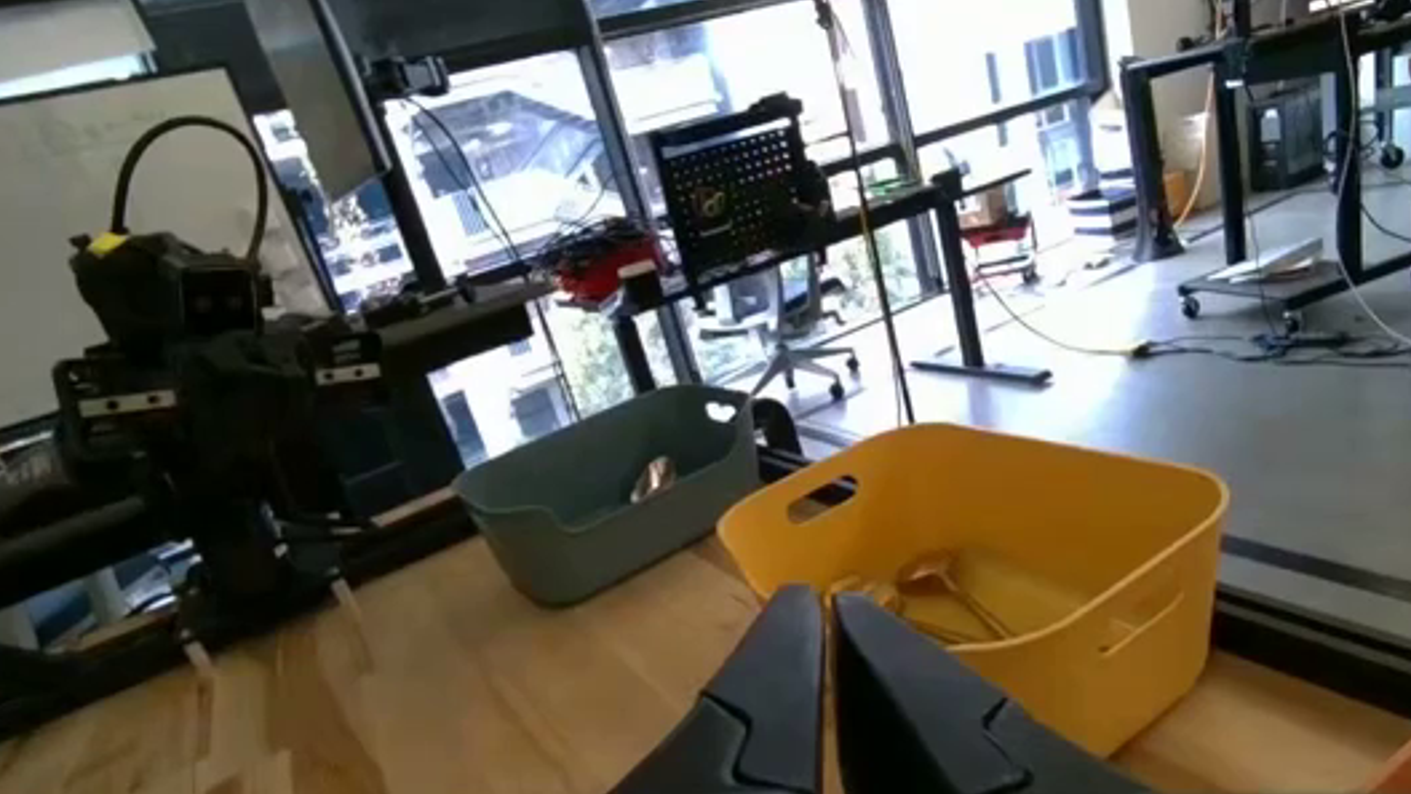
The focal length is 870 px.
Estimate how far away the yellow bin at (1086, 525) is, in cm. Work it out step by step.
True size ≈ 21.8 cm
Opposite edges: (723, 536), (1210, 623)
Size in the image = √((1210 − 723)² + (623 − 536)²) = 495 px
Distance = focal length × true size / size in the image = 870 × 21.8 / 495 = 38.3 cm
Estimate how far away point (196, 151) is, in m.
2.587
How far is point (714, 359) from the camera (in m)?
3.757
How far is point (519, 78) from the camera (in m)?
3.512
